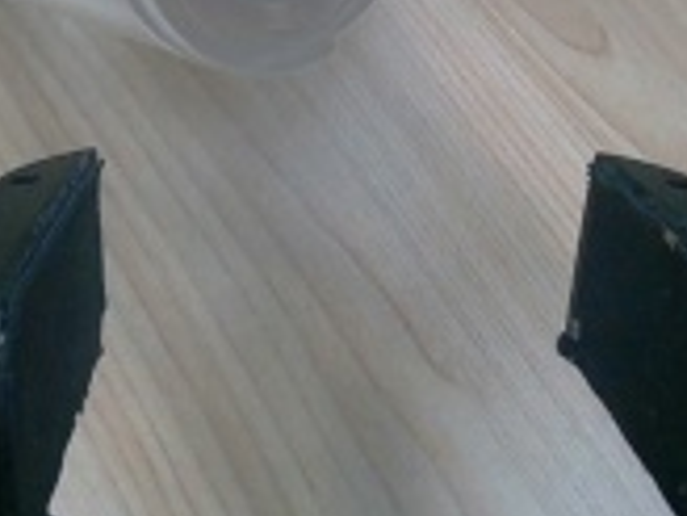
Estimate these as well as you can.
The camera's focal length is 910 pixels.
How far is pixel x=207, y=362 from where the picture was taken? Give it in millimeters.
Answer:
Approximately 220 millimeters.
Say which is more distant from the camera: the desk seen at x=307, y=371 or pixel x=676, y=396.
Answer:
The desk seen at x=307, y=371, it's more distant.
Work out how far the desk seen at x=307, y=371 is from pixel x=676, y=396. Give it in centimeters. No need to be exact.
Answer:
Just about 14 centimeters.
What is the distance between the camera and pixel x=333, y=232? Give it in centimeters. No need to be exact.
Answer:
It's 23 centimeters away.
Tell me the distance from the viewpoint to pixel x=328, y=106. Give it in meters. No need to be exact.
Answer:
Close to 0.24 meters.
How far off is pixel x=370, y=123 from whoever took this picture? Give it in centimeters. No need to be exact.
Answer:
Around 24 centimeters.
